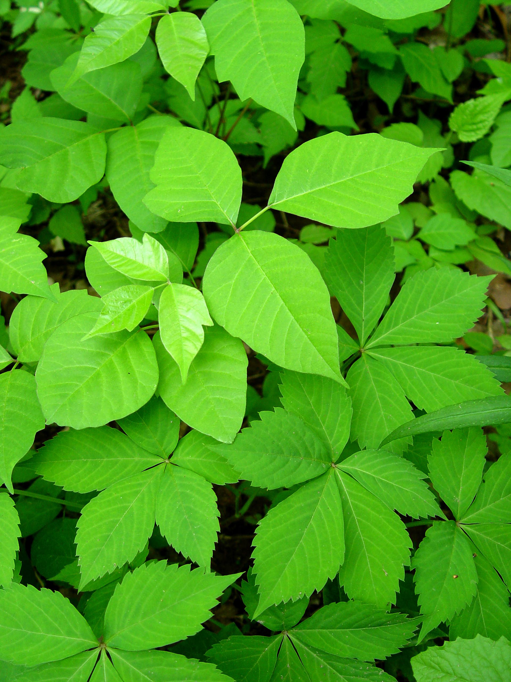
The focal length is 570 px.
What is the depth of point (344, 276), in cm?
35.5
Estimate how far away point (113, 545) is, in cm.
31.5
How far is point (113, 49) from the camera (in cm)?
32.3
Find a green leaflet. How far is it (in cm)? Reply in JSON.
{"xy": [347, 179], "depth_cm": 30.5}
